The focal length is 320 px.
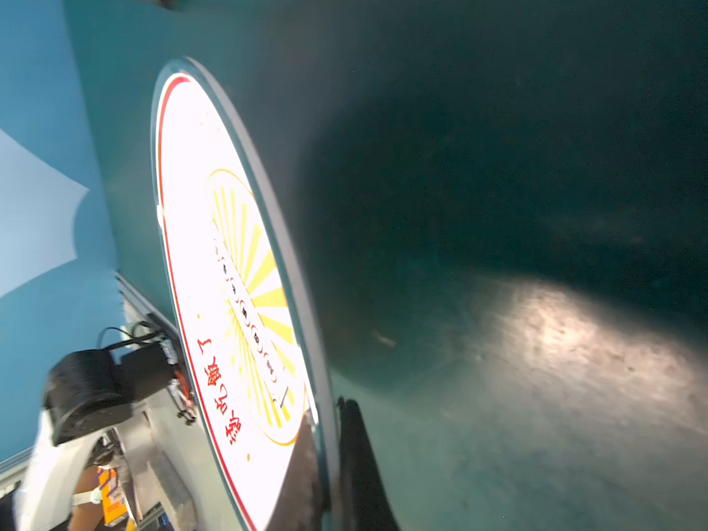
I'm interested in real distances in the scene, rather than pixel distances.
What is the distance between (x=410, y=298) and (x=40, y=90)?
705 millimetres

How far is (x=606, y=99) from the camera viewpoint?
102mm

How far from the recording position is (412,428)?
0.19m

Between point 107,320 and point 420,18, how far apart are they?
2.584 feet

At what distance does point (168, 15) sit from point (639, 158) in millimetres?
324

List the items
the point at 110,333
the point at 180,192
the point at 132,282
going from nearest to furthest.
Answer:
the point at 180,192, the point at 132,282, the point at 110,333

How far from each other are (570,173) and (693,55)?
3.6 centimetres

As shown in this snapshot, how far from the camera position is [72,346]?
23.81 inches

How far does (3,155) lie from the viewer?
0.46m

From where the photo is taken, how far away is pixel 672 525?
124 mm

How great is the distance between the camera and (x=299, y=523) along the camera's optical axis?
0.195 ft

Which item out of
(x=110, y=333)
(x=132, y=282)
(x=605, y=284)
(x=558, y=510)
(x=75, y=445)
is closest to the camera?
(x=605, y=284)

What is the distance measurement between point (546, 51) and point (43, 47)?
2.423ft

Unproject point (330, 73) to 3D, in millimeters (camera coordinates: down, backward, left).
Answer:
(-92, -160, 13)

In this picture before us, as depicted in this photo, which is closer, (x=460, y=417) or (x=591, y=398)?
(x=591, y=398)

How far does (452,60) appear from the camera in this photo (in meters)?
0.12

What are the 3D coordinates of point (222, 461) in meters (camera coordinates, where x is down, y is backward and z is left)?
(0.106, -0.188, 0.078)

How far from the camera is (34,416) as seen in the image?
1.939 ft

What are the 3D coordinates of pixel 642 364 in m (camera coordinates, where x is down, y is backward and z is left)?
(0.029, -0.116, -0.090)

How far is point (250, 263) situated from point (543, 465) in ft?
0.47

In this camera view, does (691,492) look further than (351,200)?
No

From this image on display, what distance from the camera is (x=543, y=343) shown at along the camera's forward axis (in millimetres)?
132

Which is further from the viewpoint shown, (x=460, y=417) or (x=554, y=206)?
(x=460, y=417)
